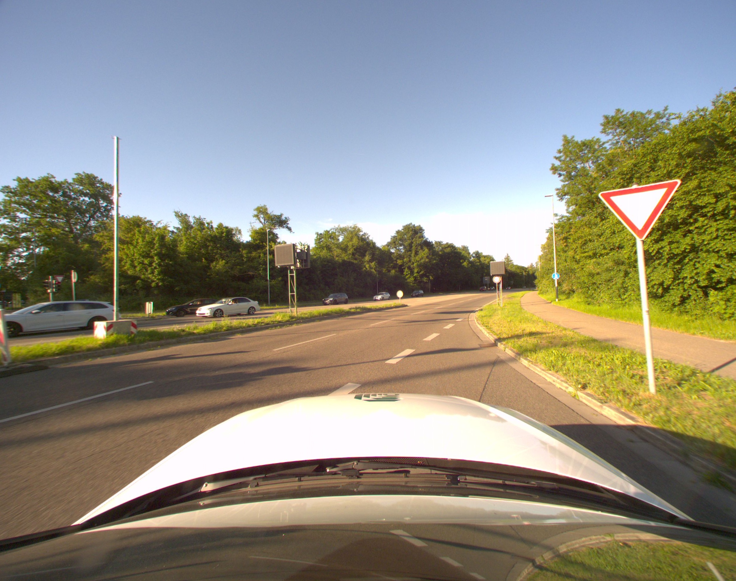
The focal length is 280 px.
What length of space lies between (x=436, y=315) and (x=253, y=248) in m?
37.7

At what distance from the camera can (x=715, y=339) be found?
22.1ft

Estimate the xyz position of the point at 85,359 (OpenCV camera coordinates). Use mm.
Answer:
(-6867, 1669, 6571)

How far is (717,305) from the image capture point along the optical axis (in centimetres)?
836

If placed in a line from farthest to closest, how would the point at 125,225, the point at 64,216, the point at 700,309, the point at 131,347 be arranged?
the point at 64,216 > the point at 125,225 > the point at 700,309 > the point at 131,347

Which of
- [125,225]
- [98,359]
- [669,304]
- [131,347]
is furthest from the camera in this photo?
[125,225]

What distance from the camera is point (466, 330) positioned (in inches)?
410

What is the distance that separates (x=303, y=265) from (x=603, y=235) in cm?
1438

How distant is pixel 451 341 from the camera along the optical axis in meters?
8.22

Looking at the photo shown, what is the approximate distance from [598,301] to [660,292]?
5.20m

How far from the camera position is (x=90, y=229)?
4077cm

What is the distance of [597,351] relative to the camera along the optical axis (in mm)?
5953

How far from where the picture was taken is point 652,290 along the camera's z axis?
39.5 ft

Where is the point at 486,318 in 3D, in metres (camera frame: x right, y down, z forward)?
(5.42, 1.39, 13.14)

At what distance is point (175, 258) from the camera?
31.5 meters

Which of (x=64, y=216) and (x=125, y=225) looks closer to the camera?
(x=125, y=225)

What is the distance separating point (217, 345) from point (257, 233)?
134ft

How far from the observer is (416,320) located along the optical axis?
45.1ft

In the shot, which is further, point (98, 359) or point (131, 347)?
point (131, 347)

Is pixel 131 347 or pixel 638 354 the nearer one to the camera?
pixel 638 354

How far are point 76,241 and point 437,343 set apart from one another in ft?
182

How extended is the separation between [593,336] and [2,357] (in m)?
14.2

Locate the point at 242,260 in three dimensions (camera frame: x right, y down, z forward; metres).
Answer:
(-21.86, -4.71, 45.97)
